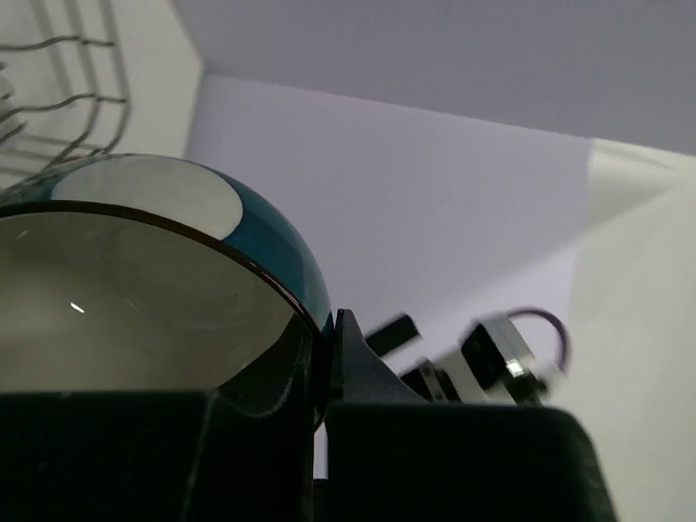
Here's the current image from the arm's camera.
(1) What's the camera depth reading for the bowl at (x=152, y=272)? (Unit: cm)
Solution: 16.6 centimeters
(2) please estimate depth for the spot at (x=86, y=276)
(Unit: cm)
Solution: 16.0 centimeters
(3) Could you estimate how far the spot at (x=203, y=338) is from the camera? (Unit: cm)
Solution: 17.7 centimeters
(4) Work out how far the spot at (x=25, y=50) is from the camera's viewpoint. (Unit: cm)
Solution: 42.3 centimeters
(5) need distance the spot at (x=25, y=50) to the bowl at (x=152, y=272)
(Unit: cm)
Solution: 41.7 centimeters
